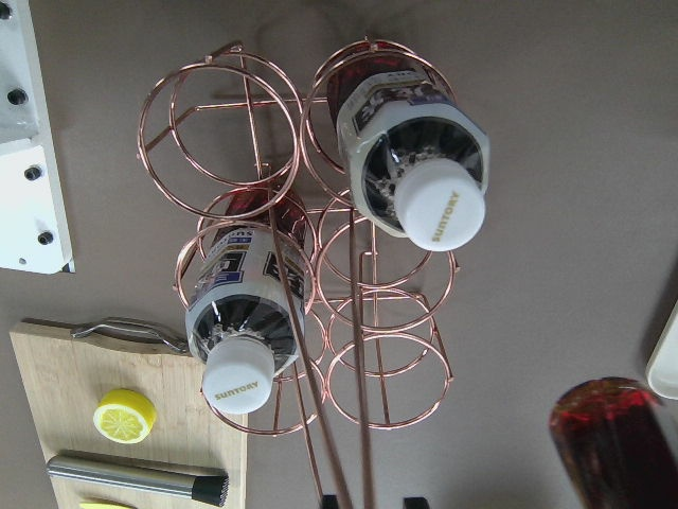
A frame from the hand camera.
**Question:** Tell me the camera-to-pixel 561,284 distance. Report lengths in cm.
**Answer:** ~42.6 cm

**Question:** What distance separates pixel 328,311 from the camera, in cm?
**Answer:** ~45.7 cm

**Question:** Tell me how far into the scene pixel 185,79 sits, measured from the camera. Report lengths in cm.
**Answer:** ~36.4 cm

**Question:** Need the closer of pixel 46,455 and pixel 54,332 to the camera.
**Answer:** Pixel 54,332

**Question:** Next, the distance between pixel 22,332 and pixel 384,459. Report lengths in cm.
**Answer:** ~39.8 cm

